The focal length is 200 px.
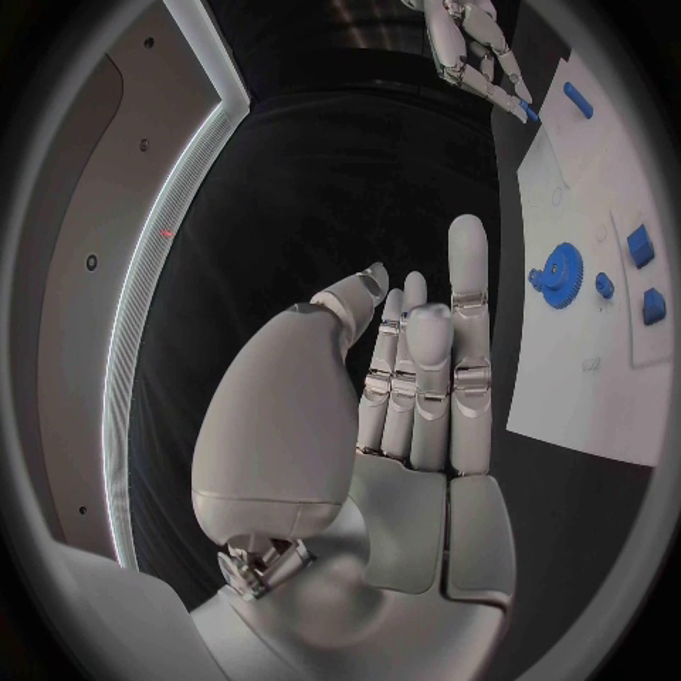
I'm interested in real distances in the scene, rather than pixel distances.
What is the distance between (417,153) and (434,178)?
0.12 meters

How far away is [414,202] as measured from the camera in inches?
22.45

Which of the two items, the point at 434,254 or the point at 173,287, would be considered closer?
the point at 434,254

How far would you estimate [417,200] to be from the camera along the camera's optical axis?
568 mm

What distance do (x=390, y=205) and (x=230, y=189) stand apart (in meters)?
0.83

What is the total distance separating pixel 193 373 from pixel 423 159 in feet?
3.93

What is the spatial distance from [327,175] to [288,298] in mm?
431

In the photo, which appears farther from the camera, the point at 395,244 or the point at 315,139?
the point at 315,139

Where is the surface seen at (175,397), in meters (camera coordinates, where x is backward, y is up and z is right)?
(-0.726, -0.225, -0.834)

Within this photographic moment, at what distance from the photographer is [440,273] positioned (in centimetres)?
52.8

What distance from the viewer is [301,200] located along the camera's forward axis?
671 mm

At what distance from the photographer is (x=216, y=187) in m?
0.84

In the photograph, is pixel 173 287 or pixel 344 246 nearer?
pixel 344 246

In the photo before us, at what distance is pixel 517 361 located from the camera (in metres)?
0.21

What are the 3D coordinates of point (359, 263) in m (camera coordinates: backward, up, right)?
(-0.590, 0.198, 0.051)

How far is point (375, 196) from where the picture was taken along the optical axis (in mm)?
604

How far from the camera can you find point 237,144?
0.86 meters

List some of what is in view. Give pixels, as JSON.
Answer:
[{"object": "gear", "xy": [562, 271]}]
